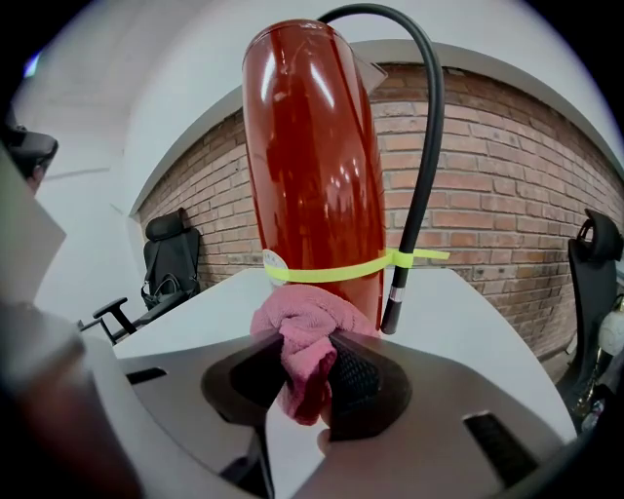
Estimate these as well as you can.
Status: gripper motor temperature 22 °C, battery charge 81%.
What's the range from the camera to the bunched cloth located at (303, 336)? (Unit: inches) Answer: I'd estimate 3.4 in.
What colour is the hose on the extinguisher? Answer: The hose is black.
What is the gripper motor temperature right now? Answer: The gripper motor temperature is 22 °C.
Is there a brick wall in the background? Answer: Yes, there is.
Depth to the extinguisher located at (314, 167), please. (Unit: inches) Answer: That's 3.7 in.
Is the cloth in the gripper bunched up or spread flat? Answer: Bunched up.
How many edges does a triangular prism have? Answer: Nine edges.
